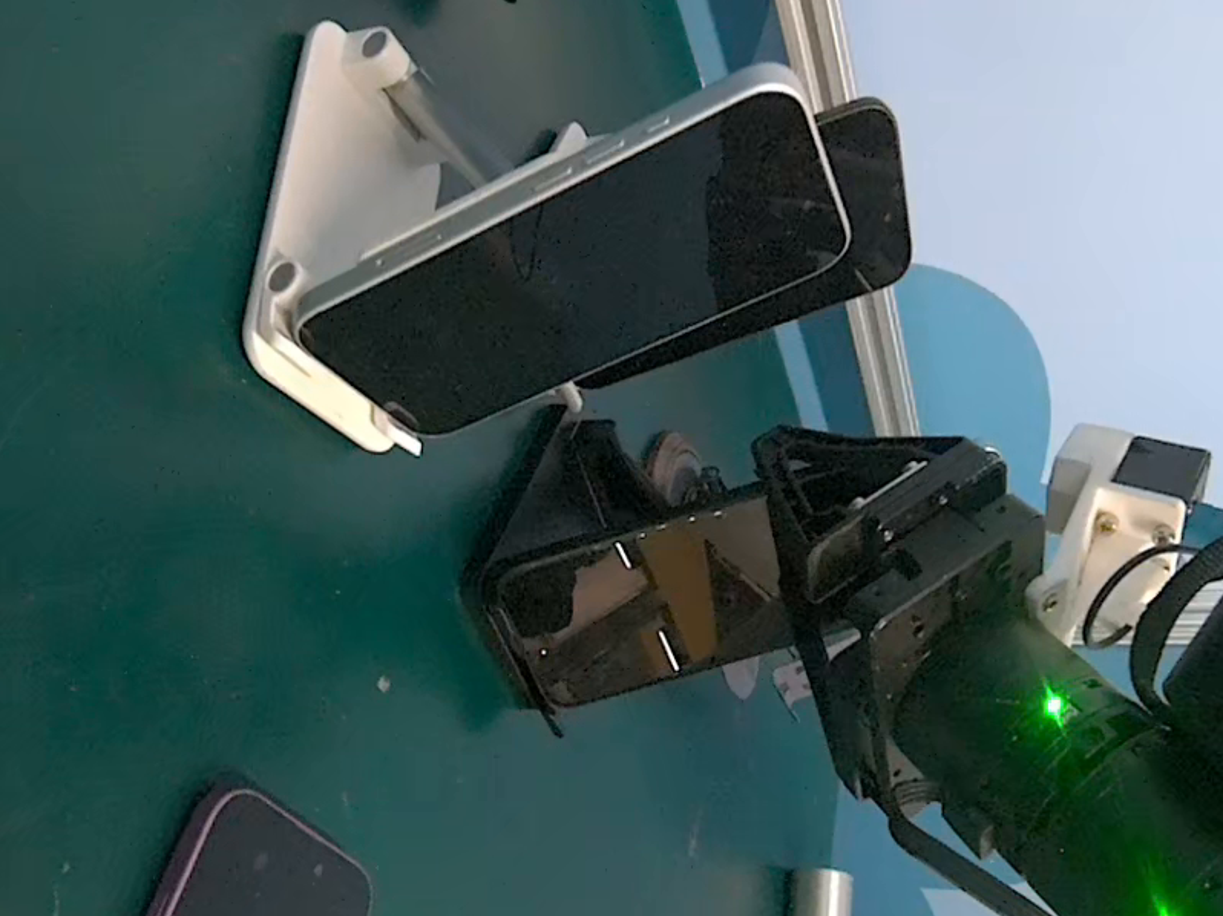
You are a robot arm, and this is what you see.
If the arm must approach the phone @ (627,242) from the side without crossing over the silver cylinder @ (811,887) in the image, should it come from the right or left?
left
Of two statements, 'the silver cylinder @ (811,887) is left of the centre' and 'the silver cylinder @ (811,887) is right of the centre', which is false, the second or the first?
the first
